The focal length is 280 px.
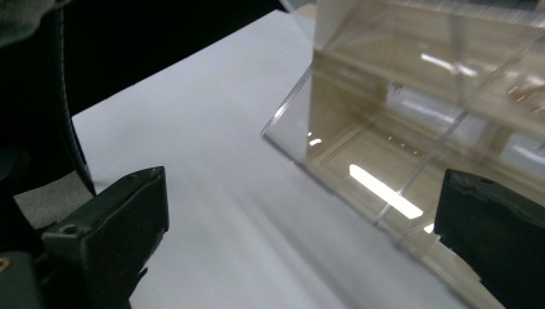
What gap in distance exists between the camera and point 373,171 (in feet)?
0.997

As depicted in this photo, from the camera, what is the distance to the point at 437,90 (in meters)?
0.197

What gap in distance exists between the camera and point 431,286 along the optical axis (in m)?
0.221

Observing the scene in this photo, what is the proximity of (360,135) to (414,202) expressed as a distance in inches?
4.07

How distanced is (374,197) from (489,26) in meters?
0.168

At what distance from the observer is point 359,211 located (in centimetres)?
19.0

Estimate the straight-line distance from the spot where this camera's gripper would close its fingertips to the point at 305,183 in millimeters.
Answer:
206

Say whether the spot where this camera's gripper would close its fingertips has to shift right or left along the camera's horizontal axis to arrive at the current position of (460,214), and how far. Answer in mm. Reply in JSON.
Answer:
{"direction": "right", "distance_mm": 45}

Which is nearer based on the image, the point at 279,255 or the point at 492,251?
the point at 492,251

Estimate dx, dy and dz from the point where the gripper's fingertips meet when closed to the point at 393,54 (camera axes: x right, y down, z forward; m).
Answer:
(0.089, -0.086, 0.111)

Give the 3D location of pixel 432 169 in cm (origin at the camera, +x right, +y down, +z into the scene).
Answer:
(16.3, 1.5, 28.3)

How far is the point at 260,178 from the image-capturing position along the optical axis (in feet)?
1.100

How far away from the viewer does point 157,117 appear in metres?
0.475

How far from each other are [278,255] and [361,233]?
8.2 cm

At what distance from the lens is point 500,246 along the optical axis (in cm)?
6.9

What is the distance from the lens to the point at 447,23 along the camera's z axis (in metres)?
0.218

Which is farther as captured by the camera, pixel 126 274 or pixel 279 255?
pixel 279 255

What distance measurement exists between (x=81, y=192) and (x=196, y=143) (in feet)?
4.726

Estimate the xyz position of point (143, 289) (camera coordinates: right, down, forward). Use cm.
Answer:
(-12.7, 13.3, 27.4)

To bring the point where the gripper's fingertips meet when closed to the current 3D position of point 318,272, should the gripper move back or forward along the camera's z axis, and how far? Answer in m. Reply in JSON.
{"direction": "forward", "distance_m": 0.136}

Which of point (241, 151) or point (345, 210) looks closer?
point (345, 210)

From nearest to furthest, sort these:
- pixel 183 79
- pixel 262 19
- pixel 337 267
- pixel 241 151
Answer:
pixel 337 267, pixel 241 151, pixel 183 79, pixel 262 19

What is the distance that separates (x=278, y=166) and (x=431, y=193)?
0.540 ft

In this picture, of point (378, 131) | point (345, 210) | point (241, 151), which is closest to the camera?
point (345, 210)

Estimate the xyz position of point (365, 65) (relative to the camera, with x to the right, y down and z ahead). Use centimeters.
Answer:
(7.6, -7.3, 22.7)

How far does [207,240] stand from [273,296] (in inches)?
3.66

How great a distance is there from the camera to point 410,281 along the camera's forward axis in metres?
0.226
